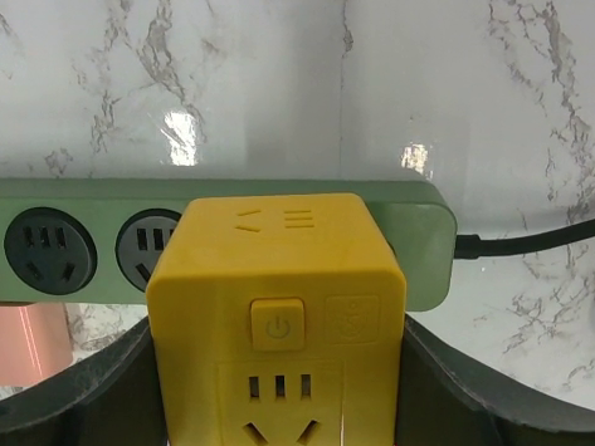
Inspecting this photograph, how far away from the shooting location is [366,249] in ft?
0.387

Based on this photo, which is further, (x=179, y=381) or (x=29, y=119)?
(x=29, y=119)

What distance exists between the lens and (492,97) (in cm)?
19.4

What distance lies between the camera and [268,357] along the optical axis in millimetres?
113

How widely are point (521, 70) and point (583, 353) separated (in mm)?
134

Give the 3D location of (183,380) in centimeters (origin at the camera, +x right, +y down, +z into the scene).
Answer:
(-2.7, 3.7, 11.5)

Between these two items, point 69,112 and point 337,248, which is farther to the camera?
point 69,112

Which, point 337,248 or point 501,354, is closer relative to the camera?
point 337,248

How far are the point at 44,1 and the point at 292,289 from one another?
0.159m

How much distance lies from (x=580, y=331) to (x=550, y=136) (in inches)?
3.67

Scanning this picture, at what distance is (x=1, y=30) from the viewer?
0.631 ft

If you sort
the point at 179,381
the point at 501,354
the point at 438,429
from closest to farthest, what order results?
the point at 438,429 → the point at 179,381 → the point at 501,354

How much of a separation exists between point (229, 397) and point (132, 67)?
13.9 centimetres

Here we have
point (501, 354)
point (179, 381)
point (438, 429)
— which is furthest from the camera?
point (501, 354)

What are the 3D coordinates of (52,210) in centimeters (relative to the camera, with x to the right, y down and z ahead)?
(-9.3, -0.5, 18.5)

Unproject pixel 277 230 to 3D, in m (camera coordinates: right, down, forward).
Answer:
(-0.005, 0.002, 0.129)

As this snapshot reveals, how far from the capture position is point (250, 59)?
7.58 inches

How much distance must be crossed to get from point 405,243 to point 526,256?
0.068 meters

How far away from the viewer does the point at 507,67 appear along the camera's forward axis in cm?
19.0

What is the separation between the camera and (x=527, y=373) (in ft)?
0.766

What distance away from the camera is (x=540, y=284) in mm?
218

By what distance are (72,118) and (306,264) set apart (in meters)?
0.142

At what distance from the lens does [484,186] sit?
0.673 ft
